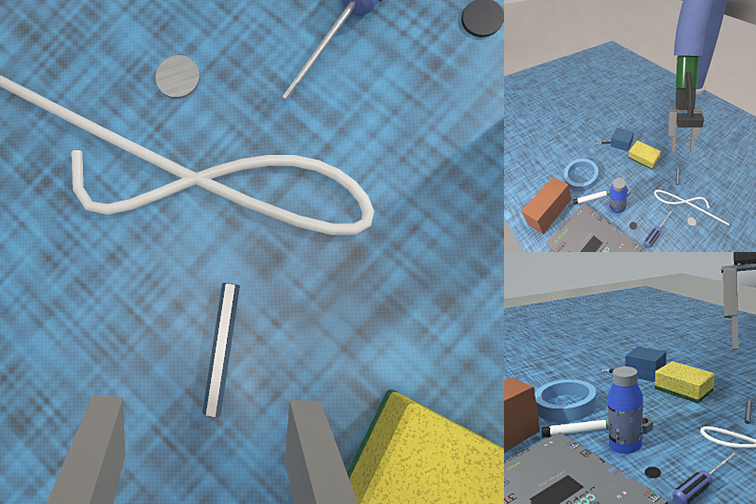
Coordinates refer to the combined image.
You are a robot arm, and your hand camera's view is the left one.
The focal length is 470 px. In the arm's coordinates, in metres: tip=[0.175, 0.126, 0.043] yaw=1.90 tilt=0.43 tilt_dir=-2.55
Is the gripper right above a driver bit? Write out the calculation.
Driver bit: at (220, 350)
Where the gripper would land: (233, 373)
Error right in the image ≈ -0.006 m
Error up in the image ≈ 0.011 m
Image right, in the arm's axes = (cos(yaw), sin(yaw)) = (cos(1.90), sin(1.90)) = (-0.323, 0.946)
Image up, in the arm's axes = (-sin(yaw), cos(yaw)) = (-0.946, -0.323)
Move = error right × image right + error up × image up = -0.006 × (-0.323, 0.946) + 0.011 × (-0.946, -0.323) = (-0.008, -0.009) m
New position = tip + move = (0.175, 0.126) + (-0.008, -0.009) = (0.167, 0.117) m
Distance to move = √((-0.008)² + (-0.009)²) = 0.012 m
Lined up (within 0.02 m)? 0.012 < 0.02, so yes
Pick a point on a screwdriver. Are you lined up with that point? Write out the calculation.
Screwdriver: at (350, 7)
Where the gripper would land: (233, 373)
Error right in the image ≈ 0.054 m
Error up in the image ≈ 0.178 m
Image right, in the arm's axes = (cos(yaw), sin(yaw)) = (cos(1.90), sin(1.90)) = (-0.323, 0.946)
Image up, in the arm's axes = (-sin(yaw), cos(yaw)) = (-0.946, -0.323)
Move = error right × image right + error up × image up = 0.054 × (-0.323, 0.946) + 0.178 × (-0.946, -0.323) = (-0.186, -0.006) m
New position = tip + move = (0.175, 0.126) + (-0.186, -0.006) = (-0.011, 0.120) m
Distance to move = √((-0.186)² + (-0.006)²) = 0.186 m
Lined up (within 0.02 m)? 0.186 ≥ 0.02, so no
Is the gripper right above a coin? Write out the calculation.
Coin: at (177, 76)
Where the gripper would land: (233, 373)
Error right in the image ≈ -0.032 m
Error up in the image ≈ 0.150 m
Image right, in the arm's axes = (cos(yaw), sin(yaw)) = (cos(1.90), sin(1.90)) = (-0.323, 0.946)
Image up, in the arm's axes = (-sin(yaw), cos(yaw)) = (-0.946, -0.323)
Move = error right × image right + error up × image up = -0.032 × (-0.323, 0.946) + 0.150 × (-0.946, -0.323) = (-0.132, -0.079) m
New position = tip + move = (0.175, 0.126) + (-0.132, -0.079) = (0.043, 0.047) m
Distance to move = √((-0.132)² + (-0.079)²) = 0.154 m
Lined up (within 0.02 m)? 0.154 ≥ 0.02, so no
